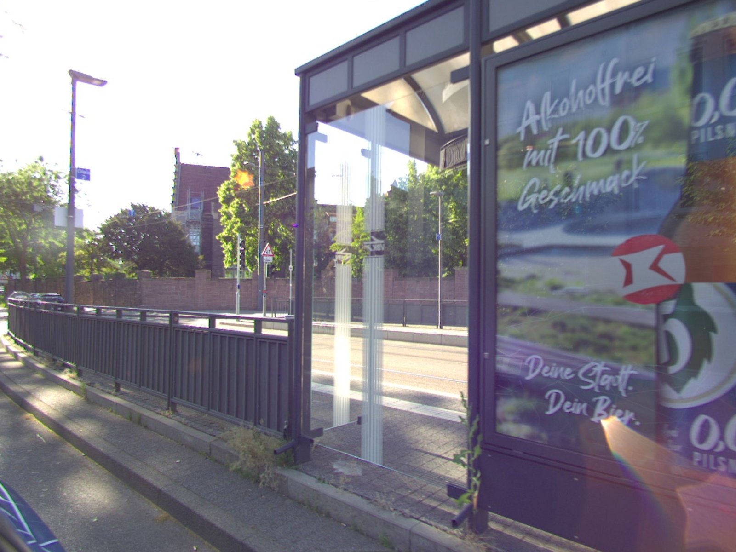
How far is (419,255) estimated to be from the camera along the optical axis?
29.9 metres

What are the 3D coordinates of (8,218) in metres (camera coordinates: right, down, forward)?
(-28.07, -4.34, 36.27)

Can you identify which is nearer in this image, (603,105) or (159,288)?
(603,105)

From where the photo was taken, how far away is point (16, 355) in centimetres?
867

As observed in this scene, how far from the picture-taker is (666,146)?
1.76m

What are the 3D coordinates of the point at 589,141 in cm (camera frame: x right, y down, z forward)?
(95, -56, 195)

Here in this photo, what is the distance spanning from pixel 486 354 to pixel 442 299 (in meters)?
4.56

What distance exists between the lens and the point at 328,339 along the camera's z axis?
15.0 m

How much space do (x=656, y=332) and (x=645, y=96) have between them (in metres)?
11.6

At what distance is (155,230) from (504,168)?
47.3 m

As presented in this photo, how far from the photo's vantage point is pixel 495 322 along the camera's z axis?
47.1 ft

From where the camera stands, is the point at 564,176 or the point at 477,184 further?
the point at 477,184

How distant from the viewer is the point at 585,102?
1.96m

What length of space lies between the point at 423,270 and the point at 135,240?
28810 millimetres

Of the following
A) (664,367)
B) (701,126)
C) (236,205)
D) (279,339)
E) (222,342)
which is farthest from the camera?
(236,205)

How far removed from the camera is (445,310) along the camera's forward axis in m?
15.7

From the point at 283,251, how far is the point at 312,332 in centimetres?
2317

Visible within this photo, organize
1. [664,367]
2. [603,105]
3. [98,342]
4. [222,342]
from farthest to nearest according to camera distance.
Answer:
[222,342] → [664,367] → [98,342] → [603,105]

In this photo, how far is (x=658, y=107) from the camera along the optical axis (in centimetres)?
177

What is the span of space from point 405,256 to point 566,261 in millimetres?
27178

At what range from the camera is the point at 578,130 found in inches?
78.1

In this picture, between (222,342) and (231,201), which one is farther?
(231,201)

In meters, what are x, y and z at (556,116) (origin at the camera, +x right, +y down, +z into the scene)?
(0.84, -0.69, 2.03)
